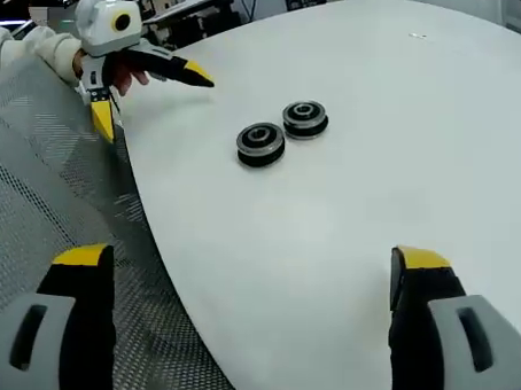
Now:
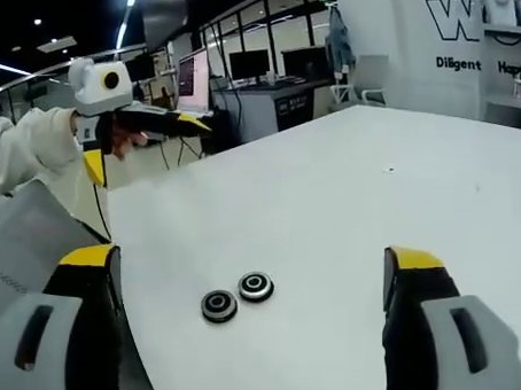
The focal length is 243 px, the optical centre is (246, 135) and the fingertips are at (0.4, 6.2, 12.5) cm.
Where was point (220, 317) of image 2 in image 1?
[260, 156]
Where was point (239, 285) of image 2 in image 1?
[284, 114]
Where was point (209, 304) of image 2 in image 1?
[248, 139]
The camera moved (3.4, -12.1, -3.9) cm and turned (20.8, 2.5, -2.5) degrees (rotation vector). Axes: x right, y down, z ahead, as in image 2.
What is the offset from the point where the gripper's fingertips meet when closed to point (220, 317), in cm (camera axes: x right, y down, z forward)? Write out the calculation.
Same point in image 1: (260, 156)
Lens distortion: too large to triangulate
Depth by eye ≈ 21.7 cm
Right of the camera ≈ -2.9 cm
Down from the camera ≈ 20.5 cm
From the fingertips = (right, down, depth) - fingertips = (-2.9, 20.5, 21.7) - (0.4, 6.2, 12.5) = (-3.3, 14.3, 9.2) cm
If I closed now, would that point be between the fingertips? no
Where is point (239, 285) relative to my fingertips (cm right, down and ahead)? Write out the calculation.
Same point in image 1: (284, 114)
Lens distortion: too large to triangulate
Depth by eye ≈ 26.2 cm
Right of the camera ≈ -0.8 cm
Down from the camera ≈ 18.6 cm
From the fingertips = (right, down, depth) - fingertips = (-0.8, 18.6, 26.2) - (0.4, 6.2, 12.5) = (-1.2, 12.4, 13.7) cm
If I closed now, would that point be between the fingertips? no
